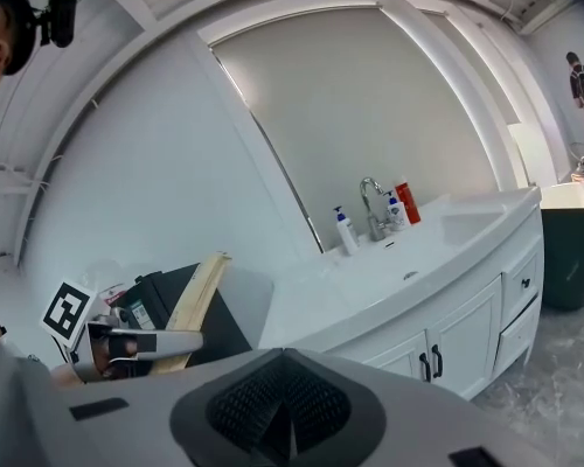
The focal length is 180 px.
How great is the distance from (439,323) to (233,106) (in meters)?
1.155

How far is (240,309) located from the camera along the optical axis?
0.809m

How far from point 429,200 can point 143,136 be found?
1.720 m

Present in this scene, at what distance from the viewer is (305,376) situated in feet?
0.235

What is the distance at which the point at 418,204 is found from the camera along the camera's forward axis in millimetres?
911

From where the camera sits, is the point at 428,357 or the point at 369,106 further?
the point at 369,106

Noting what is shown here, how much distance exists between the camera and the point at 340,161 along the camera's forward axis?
3.012 feet

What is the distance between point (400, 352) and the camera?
31.4 centimetres

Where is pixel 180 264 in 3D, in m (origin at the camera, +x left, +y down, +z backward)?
(0.578, 0.148, -0.814)

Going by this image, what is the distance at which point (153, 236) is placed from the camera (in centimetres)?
81.6

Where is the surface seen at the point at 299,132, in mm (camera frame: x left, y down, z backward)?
(-42, -554, -918)

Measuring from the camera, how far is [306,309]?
0.408m

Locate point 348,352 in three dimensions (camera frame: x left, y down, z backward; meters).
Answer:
(-0.122, 0.247, -0.313)

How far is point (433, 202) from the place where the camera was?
0.868m

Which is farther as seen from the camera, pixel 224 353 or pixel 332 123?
pixel 332 123

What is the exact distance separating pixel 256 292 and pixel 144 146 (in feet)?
3.444

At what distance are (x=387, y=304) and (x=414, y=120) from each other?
1.187 meters

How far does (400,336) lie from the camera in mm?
313

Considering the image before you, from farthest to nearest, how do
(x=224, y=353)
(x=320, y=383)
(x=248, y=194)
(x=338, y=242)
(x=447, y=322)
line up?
(x=338, y=242)
(x=248, y=194)
(x=224, y=353)
(x=447, y=322)
(x=320, y=383)

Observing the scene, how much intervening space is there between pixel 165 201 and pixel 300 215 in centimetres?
70.2

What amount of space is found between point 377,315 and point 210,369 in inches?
13.16

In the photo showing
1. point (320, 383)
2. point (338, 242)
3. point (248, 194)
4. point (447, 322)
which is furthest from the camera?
point (338, 242)

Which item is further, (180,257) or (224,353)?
(180,257)
